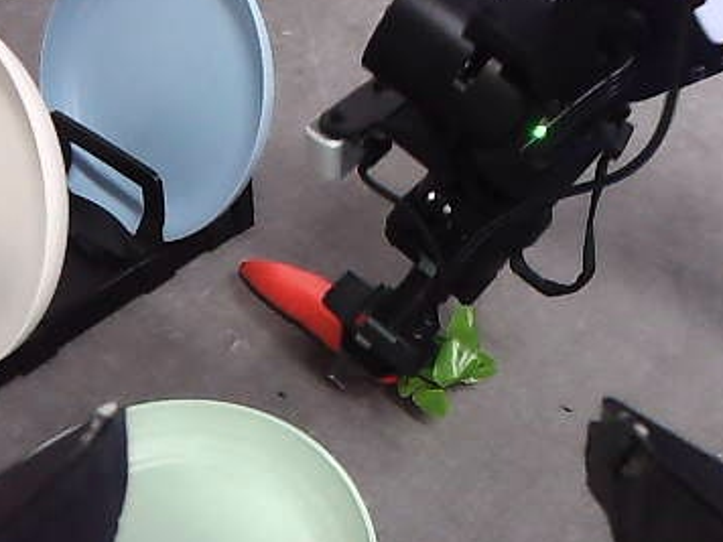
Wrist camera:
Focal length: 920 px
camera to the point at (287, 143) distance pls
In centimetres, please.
70.8 cm.
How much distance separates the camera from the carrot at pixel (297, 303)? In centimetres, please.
56.3 cm.
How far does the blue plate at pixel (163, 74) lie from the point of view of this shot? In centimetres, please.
60.8 cm.
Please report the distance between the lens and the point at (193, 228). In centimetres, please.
58.1 cm.
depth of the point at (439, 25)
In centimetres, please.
37.9 cm.
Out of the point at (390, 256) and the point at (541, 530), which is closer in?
The point at (541, 530).
